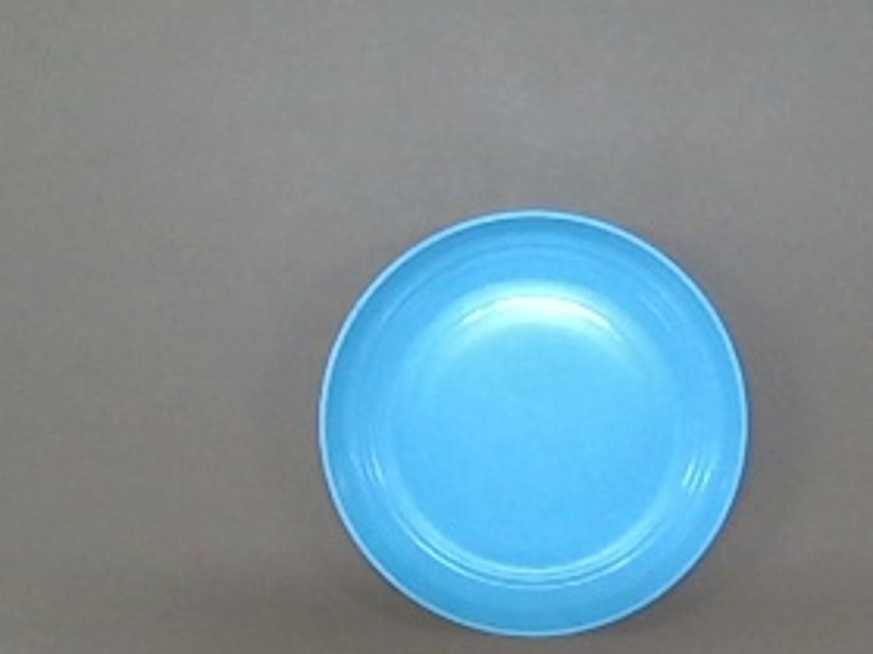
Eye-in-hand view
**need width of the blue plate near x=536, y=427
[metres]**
0.198 m

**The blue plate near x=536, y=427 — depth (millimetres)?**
579 mm

